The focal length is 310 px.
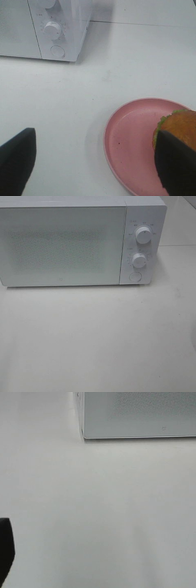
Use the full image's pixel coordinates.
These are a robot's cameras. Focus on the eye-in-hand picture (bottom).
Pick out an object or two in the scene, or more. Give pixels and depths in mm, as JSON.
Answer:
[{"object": "white table", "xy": [106, 491], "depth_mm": 291}]

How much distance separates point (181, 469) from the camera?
1.034 ft

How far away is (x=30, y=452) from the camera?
12.89 inches

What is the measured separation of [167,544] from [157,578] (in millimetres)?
32

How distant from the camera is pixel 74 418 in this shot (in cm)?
37.9

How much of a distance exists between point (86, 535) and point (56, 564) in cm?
3.4

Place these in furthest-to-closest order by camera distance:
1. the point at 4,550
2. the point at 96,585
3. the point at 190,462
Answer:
the point at 190,462 → the point at 96,585 → the point at 4,550

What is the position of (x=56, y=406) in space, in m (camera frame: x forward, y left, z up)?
(0.399, 0.053, 0.108)

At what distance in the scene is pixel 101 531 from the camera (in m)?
0.259

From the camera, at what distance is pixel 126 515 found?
0.272 meters

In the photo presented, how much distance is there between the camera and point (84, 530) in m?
0.260

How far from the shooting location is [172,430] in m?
0.334

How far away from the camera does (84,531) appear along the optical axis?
10.18 inches

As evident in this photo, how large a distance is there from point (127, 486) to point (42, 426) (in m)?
0.136

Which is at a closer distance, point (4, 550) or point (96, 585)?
point (4, 550)

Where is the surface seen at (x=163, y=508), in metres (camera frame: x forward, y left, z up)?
(0.278, -0.060, -0.017)

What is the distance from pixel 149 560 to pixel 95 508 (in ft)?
0.219

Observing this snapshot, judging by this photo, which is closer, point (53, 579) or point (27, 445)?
point (53, 579)
